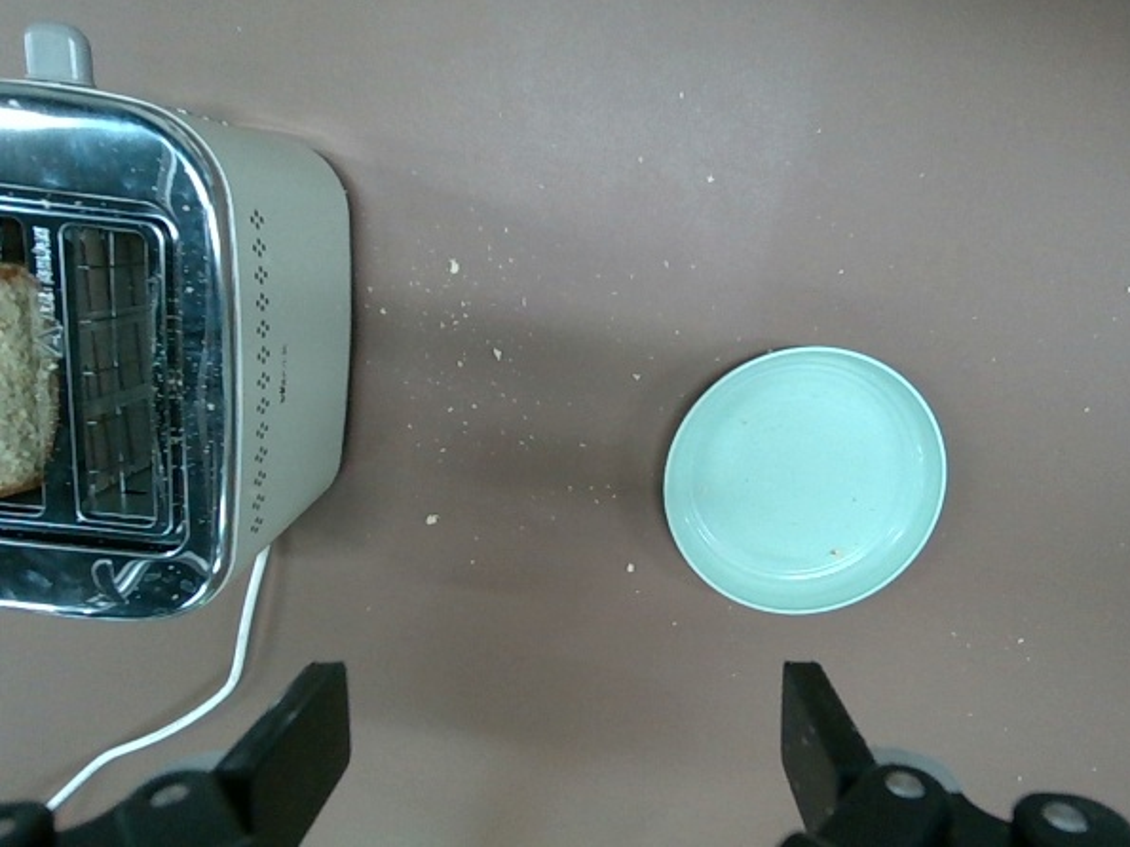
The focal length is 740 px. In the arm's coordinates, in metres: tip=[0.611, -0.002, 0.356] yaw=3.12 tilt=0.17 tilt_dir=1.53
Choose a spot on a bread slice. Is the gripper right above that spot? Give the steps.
Bread slice: at (27, 367)
Where the gripper would land: (600, 354)
Offset right in the picture ~ -0.256 m
Offset up in the picture ~ 0.034 m
Picture right, in the arm's axes = (cos(yaw), sin(yaw)) = (cos(3.12), sin(3.12)) = (-1.000, 0.022)
Picture up, in the arm's axes = (-sin(yaw), cos(yaw)) = (-0.022, -1.000)
Move = offset right * picture right + offset up * picture up = -0.256 * (-1.000, 0.022) + 0.034 * (-0.022, -1.000) = (0.255, -0.040) m
Target = tip + move = (0.611, -0.002) + (0.255, -0.040) = (0.866, -0.042) m
Distance to move = sqrt(0.255**2 + (-0.040)**2) = 0.258 m
Lined up (within 0.02 m)? 0.258 >= 0.02, so no
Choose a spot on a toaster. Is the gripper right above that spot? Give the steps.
Toaster: at (179, 238)
Where the gripper would land: (600, 354)
Offset right in the picture ~ -0.175 m
Offset up in the picture ~ 0.091 m
Picture right, in the arm's axes = (cos(yaw), sin(yaw)) = (cos(3.12), sin(3.12)) = (-1.000, 0.022)
Picture up, in the arm's axes = (-sin(yaw), cos(yaw)) = (-0.022, -1.000)
Move = offset right * picture right + offset up * picture up = -0.175 * (-1.000, 0.022) + 0.091 * (-0.022, -1.000) = (0.173, -0.095) m
Target = tip + move = (0.611, -0.002) + (0.173, -0.095) = (0.784, -0.097) m
Distance to move = sqrt(0.173**2 + (-0.095)**2) = 0.197 m
Lined up (within 0.02 m)? 0.197 >= 0.02, so no
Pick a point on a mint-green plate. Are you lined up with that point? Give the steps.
Mint-green plate: at (804, 490)
Where the gripper would land: (600, 354)
Offset right in the picture ~ 0.146 m
Offset up in the picture ~ -0.101 m
Picture right, in the arm's axes = (cos(yaw), sin(yaw)) = (cos(3.12), sin(3.12)) = (-1.000, 0.022)
Picture up, in the arm's axes = (-sin(yaw), cos(yaw)) = (-0.022, -1.000)
Move = offset right * picture right + offset up * picture up = 0.146 * (-1.000, 0.022) + (-0.101) * (-0.022, -1.000) = (-0.144, 0.104) m
Target = tip + move = (0.611, -0.002) + (-0.144, 0.104) = (0.467, 0.102) m
Distance to move = sqrt((-0.144)**2 + 0.104**2) = 0.178 m
Lined up (within 0.02 m)? 0.178 >= 0.02, so no
